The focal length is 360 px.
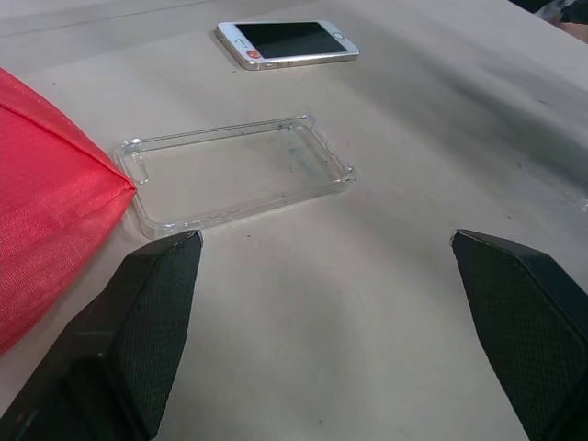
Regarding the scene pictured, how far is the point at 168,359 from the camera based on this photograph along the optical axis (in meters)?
0.08

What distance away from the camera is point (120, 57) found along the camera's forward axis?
236 millimetres

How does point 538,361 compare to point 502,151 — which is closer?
point 538,361

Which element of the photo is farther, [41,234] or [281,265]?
[281,265]

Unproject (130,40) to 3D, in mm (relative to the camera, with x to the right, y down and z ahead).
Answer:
(-114, -127, 251)

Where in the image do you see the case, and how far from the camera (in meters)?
(233,171), 0.201 meters

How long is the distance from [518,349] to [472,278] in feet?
0.08

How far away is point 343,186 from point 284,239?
5.7 cm

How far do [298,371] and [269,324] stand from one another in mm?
22

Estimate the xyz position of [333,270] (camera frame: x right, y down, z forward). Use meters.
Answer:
(0.019, 0.024, 0.177)

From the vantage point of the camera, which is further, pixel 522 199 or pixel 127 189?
pixel 522 199

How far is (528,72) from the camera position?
1.358ft

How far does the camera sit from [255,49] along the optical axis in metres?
0.28

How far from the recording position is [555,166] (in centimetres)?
29.4

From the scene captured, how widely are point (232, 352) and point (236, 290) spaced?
2.7 cm

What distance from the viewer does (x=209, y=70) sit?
254mm

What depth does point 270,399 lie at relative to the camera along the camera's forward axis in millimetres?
132

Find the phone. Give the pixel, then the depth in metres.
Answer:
[287, 44], 0.298 metres

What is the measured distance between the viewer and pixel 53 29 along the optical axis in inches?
9.29
